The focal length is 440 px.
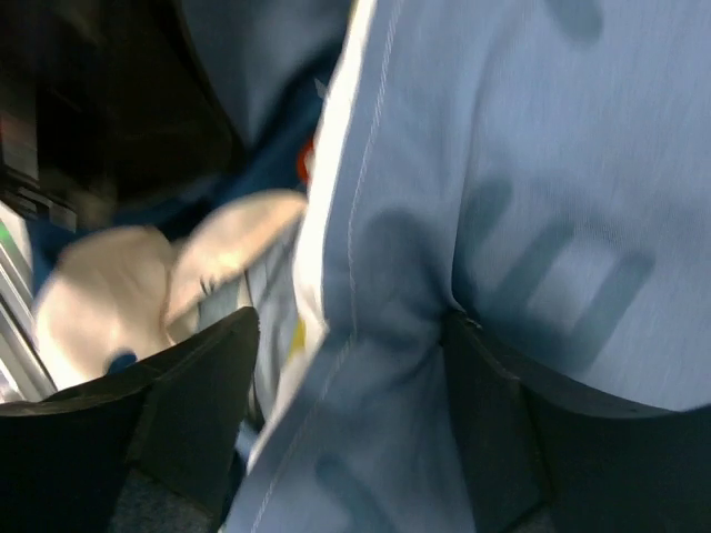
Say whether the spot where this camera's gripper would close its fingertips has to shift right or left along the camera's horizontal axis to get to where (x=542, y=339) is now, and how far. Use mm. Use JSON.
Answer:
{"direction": "right", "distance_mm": 58}

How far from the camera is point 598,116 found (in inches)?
4.39

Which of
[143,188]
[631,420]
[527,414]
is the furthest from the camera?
[143,188]

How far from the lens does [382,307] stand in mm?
126

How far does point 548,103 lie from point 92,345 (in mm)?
199

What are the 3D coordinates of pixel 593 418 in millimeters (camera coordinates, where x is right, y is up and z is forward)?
(28, -19, 53)

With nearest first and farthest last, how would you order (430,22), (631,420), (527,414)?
1. (631,420)
2. (527,414)
3. (430,22)

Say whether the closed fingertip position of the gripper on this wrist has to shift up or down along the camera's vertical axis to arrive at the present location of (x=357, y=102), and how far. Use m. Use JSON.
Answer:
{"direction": "up", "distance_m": 0.061}

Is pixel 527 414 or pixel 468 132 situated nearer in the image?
pixel 527 414

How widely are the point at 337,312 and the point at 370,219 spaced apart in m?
0.03

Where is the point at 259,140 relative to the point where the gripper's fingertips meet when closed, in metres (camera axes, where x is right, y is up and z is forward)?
(-0.044, 0.079, 0.060)

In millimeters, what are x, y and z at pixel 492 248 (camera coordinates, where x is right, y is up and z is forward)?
(37, 5, 124)

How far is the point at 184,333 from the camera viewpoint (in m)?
0.22

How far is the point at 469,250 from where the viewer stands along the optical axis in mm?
127

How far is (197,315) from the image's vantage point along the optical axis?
8.74 inches

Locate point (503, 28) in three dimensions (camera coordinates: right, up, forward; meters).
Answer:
(0.037, 0.061, 0.111)

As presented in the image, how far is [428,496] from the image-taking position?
0.13 meters

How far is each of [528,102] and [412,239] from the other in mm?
47

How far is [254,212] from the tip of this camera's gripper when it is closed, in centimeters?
8.6

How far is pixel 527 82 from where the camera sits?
0.373 feet

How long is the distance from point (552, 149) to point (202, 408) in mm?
109

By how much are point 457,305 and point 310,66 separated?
0.437ft

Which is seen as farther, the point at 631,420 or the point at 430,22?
the point at 430,22

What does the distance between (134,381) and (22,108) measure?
0.07 meters

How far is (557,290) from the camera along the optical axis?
122 millimetres

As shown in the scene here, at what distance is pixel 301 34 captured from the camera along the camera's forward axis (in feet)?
0.63
